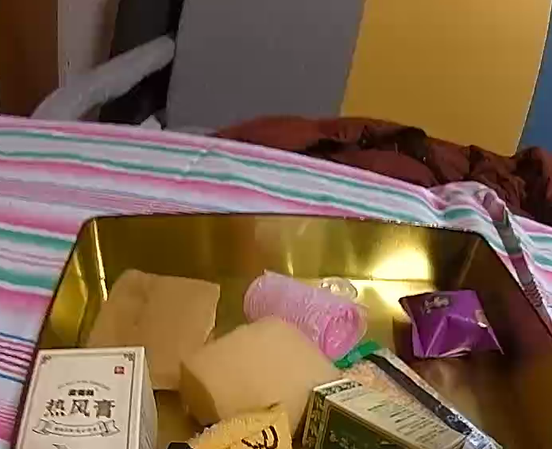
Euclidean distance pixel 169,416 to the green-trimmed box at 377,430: 11 cm.
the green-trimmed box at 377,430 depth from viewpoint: 19 cm.
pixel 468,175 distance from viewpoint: 86 cm.
